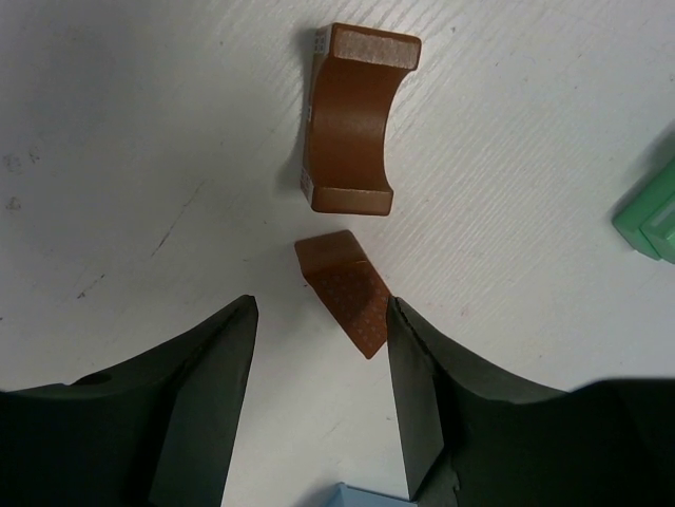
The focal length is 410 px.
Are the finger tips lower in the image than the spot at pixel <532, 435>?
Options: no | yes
no
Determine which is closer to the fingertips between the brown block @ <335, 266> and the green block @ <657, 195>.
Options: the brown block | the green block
the brown block
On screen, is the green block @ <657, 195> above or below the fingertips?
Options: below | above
above
